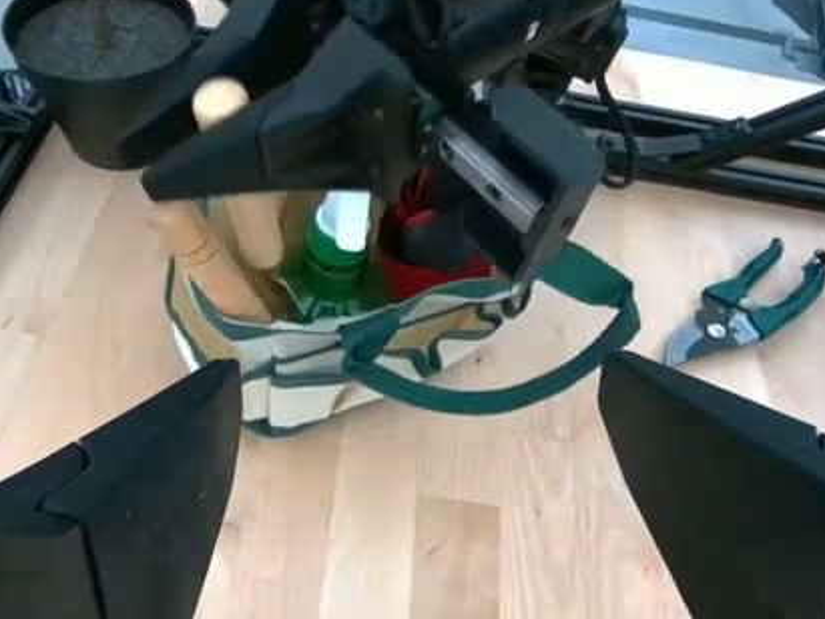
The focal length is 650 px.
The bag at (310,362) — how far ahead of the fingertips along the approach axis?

The axial distance from the jaws to the bag at (310,362) is 129 mm.

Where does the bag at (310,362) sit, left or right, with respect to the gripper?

Relative to my fingers, the bag at (310,362) is on my left.

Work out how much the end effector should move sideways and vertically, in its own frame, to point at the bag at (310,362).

In the end effector's frame, pointing the fingers straight at the bag at (310,362) calls for a shift of 29 mm to the left and 67 mm down.

